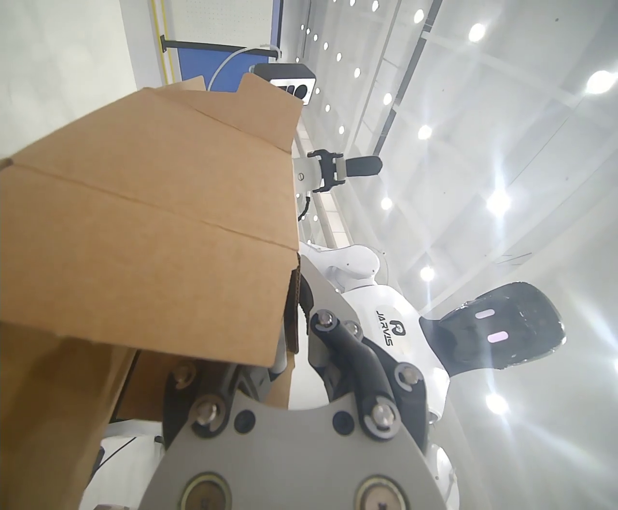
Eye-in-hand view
### Give me the range from the camera to point (262,422). Use centimeters. Roughly is fine.
~6 cm

### Please tell me the depth of point (387,228) as seen from the camera. Use centimeters. Roughly is fine.
~548 cm

### Which object has the greater depth, point (519,101) or point (445,182)?
point (445,182)

### How far do you reckon point (519,101) is from point (387,228)? Use centimeters. Roughly is fine.
~310 cm

